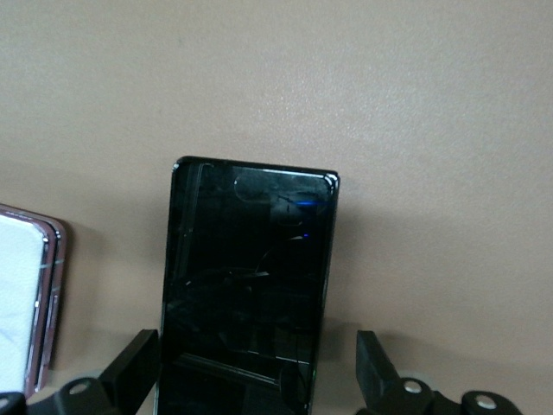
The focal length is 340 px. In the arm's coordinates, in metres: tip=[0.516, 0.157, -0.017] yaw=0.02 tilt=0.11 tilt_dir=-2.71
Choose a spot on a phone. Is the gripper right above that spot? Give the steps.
Phone: at (252, 225)
Spot straight below the gripper: (258, 337)
Gap right in the picture ≈ 0.003 m
Gap up in the picture ≈ 0.060 m
Picture right, in the arm's axes = (cos(yaw), sin(yaw)) = (cos(0.02), sin(0.02)) = (1.000, 0.020)
Picture up, in the arm's axes = (-sin(yaw), cos(yaw)) = (-0.020, 1.000)
Move = gap right · picture right + gap up · picture up = 0.003 · (1.000, 0.020) + 0.060 · (-0.020, 1.000) = (0.002, 0.060) m
Goal = tip + move = (0.516, 0.157) + (0.002, 0.060) = (0.518, 0.217) m
Length of the move = √(0.002² + 0.060²) = 0.060 m
Lined up (within 0.02 m)? 0.060 ≥ 0.02, so no
